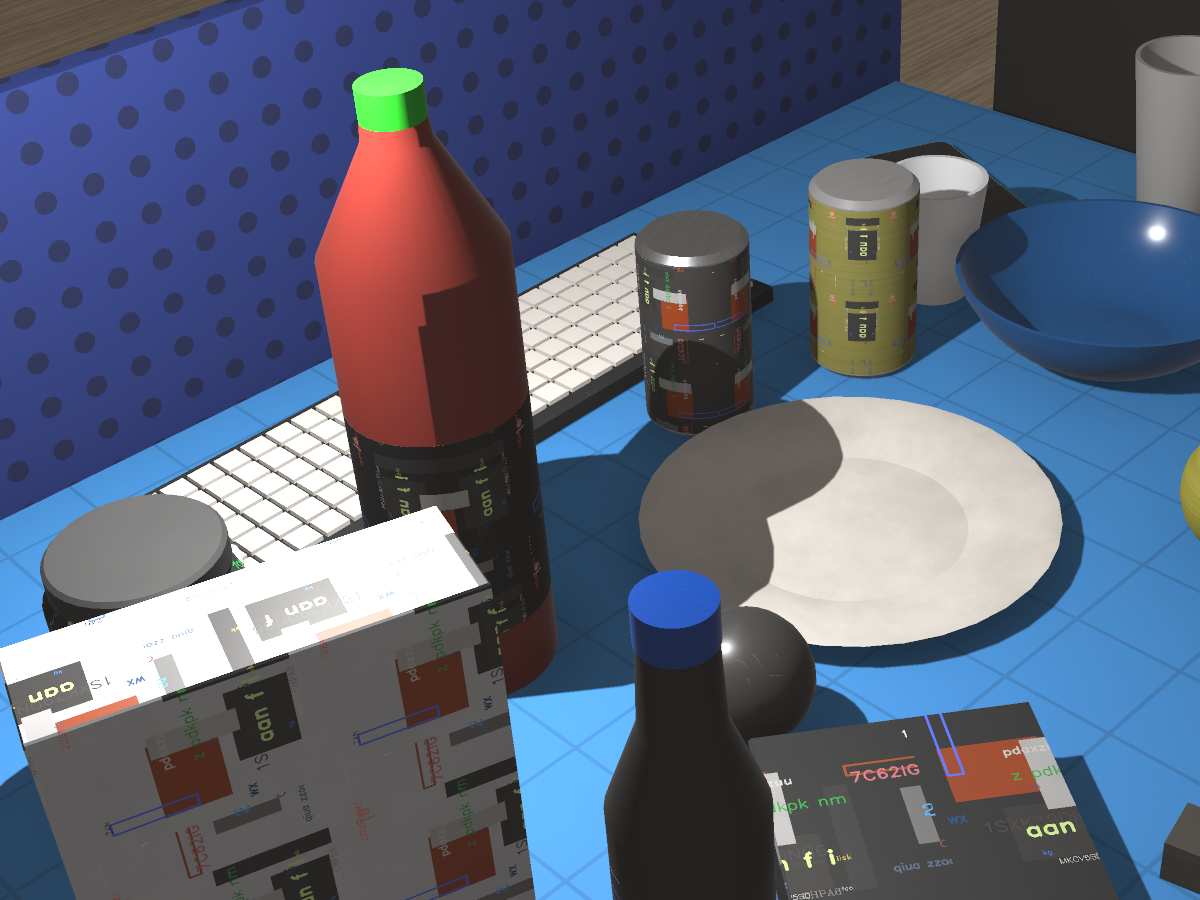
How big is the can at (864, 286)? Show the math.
True size ≈ 13.3 cm
Opposite edges: (864, 159), (864, 377)
Size in the image = 377 − 159 = 218 px
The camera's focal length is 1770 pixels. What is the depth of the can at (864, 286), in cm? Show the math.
Depth = focal length × true size ÷ size in the image = 1770 × 13.3 ÷ 218 = 108.0 cm
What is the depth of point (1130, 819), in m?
0.786
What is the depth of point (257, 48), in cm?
105.1
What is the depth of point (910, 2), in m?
3.563
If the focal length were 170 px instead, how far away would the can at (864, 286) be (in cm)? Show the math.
Depth = focal length × true size ÷ size in the image = 170 × 13.3 ÷ 218 = 10.4 cm
